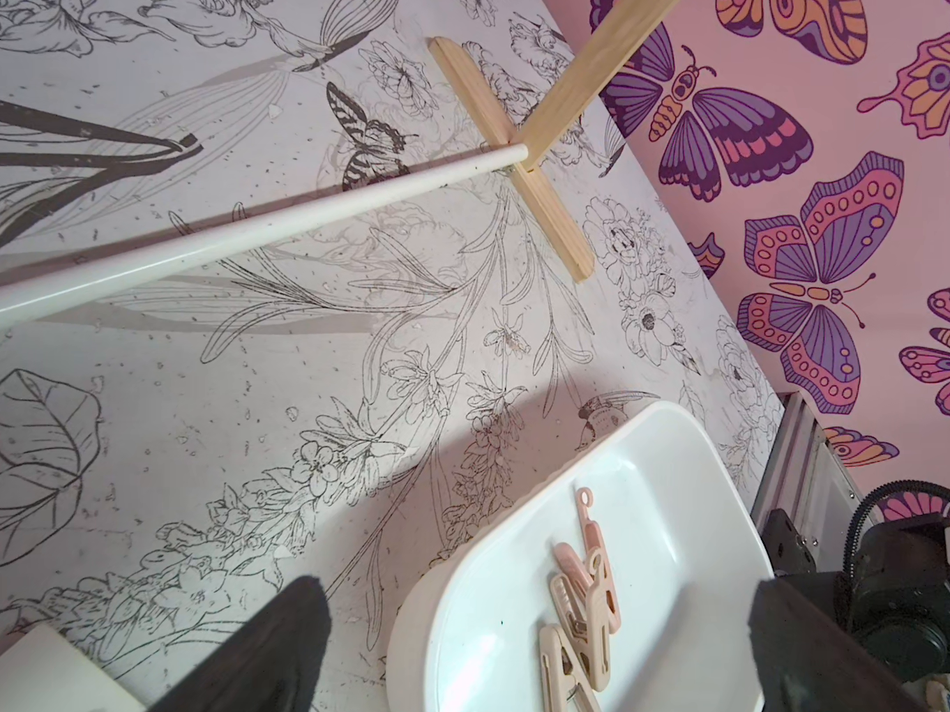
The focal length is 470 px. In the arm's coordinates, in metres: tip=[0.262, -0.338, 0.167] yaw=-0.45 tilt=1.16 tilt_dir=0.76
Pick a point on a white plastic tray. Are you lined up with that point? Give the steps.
White plastic tray: at (679, 701)
Going straight down, the gripper lands at: (310, 631)
Gap right in the picture ≈ 0.212 m
Gap up in the picture ≈ -0.030 m
Picture right, in the arm's axes = (cos(yaw), sin(yaw)) = (cos(-0.45), sin(-0.45)) = (0.900, -0.435)
Picture up, in the arm's axes = (-sin(yaw), cos(yaw)) = (0.435, 0.900)
Move = gap right × picture right + gap up × picture up = 0.212 × (0.900, -0.435) + (-0.030) × (0.435, 0.900) = (0.178, -0.119) m
New position = tip + move = (0.262, -0.338) + (0.178, -0.119) = (0.440, -0.457) m
Length of the move = √(0.178² + (-0.119)²) = 0.214 m
Lined up (within 0.02 m)? 0.214 ≥ 0.02, so no
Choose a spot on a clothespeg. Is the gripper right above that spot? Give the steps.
Clothespeg: at (562, 683)
Going straight down, the gripper lands at: (310, 631)
Gap right in the picture ≈ 0.127 m
Gap up in the picture ≈ -0.020 m
Picture right, in the arm's axes = (cos(yaw), sin(yaw)) = (cos(-0.45), sin(-0.45)) = (0.900, -0.435)
Picture up, in the arm's axes = (-sin(yaw), cos(yaw)) = (0.435, 0.900)
Move = gap right × picture right + gap up × picture up = 0.127 × (0.900, -0.435) + (-0.020) × (0.435, 0.900) = (0.106, -0.073) m
New position = tip + move = (0.262, -0.338) + (0.106, -0.073) = (0.368, -0.411) m
Length of the move = √(0.106² + (-0.073)²) = 0.129 m
Lined up (within 0.02 m)? 0.129 ≥ 0.02, so no
